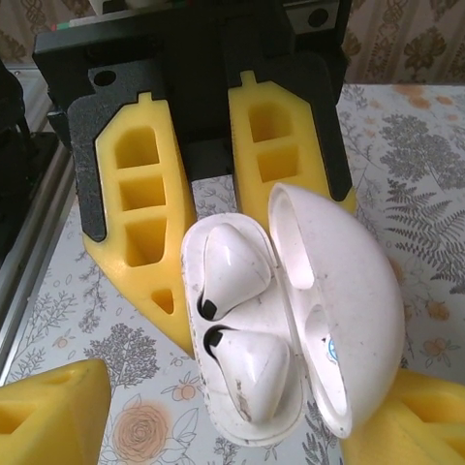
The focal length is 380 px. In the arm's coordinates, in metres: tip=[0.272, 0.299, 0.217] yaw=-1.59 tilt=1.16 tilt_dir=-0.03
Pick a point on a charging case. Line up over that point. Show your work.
Charging case: at (366, 300)
Where the gripper would land: (219, 376)
Error right in the picture ≈ 0.023 m
Error up in the picture ≈ -0.003 m
Picture right, in the arm's axes = (cos(yaw), sin(yaw)) = (cos(-1.59), sin(-1.59)) = (-0.019, -1.000)
Picture up, in the arm's axes = (-sin(yaw), cos(yaw)) = (1.000, -0.019)
Move = error right × picture right + error up × picture up = 0.023 × (-0.019, -1.000) + (-0.003) × (1.000, -0.019) = (-0.003, -0.023) m
Goal = tip + move = (0.272, 0.299) + (-0.003, -0.023) = (0.269, 0.276) m
Distance to move = √((-0.003)² + (-0.023)²) = 0.023 m
Lined up already (within 0.02 m)? 0.023 ≥ 0.02, so no
